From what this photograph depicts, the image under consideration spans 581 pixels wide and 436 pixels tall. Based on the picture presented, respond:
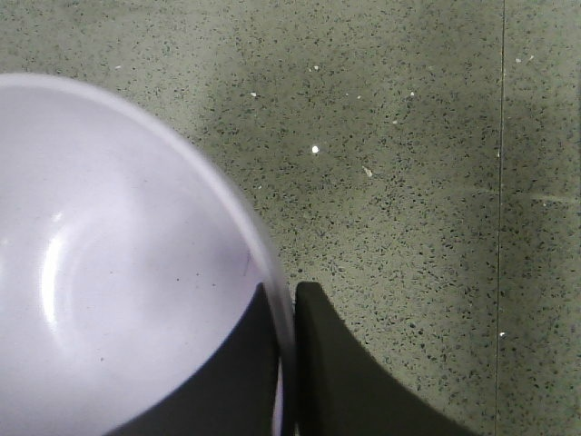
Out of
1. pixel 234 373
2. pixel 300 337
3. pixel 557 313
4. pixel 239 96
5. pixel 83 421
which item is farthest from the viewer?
pixel 239 96

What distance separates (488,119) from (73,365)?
0.296m

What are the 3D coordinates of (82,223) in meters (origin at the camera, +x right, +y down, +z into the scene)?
(-0.071, 0.006, 0.153)

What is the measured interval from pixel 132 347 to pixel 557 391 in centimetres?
26.1

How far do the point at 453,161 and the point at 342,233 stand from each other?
93 mm

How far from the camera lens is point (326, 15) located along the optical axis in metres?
0.351

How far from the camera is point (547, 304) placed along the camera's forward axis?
0.964 feet

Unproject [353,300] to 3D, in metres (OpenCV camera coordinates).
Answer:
(0.039, 0.063, 0.300)

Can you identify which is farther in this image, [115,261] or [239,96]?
[239,96]

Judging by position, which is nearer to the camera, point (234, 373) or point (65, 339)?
point (234, 373)

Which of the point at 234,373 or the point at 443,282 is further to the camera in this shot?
the point at 443,282

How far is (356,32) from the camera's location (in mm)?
346

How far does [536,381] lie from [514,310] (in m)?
0.044

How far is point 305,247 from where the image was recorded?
30.9cm

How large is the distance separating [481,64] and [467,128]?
52mm

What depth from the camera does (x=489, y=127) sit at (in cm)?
32.3

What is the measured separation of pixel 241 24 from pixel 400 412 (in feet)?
1.111

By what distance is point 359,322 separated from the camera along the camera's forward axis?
0.297 meters

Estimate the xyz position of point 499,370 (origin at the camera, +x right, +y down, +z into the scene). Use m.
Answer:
(0.128, 0.103, 0.286)

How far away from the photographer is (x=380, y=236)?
30.9 centimetres

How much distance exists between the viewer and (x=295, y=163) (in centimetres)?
32.3

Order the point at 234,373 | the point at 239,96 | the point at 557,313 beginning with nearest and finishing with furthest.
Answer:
the point at 234,373, the point at 557,313, the point at 239,96

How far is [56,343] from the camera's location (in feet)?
0.504
